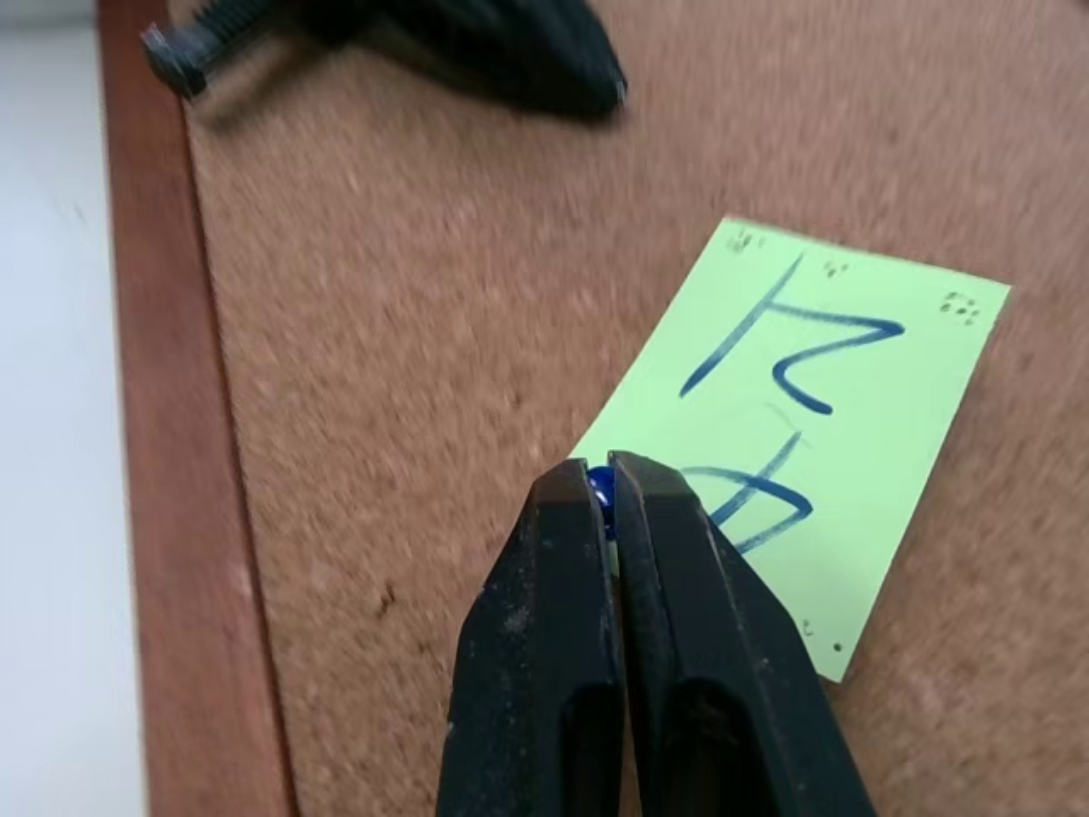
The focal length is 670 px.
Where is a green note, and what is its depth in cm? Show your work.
Pixel: (800, 375)
Edge pixels: (635, 360), (923, 484)
Apparent size = sqrt((923 - 635)**2 + (484 - 360)**2) = 314 px
Actual size ~ 5.3 cm
Distance from the camera = focal length * actual size / apparent size = 670 * 5.3 / 314 = 11.3 cm
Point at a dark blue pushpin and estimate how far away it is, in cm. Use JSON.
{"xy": [603, 480], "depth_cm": 9.5}
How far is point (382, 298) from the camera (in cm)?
13.4
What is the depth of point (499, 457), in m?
0.118
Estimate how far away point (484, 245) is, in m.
0.142
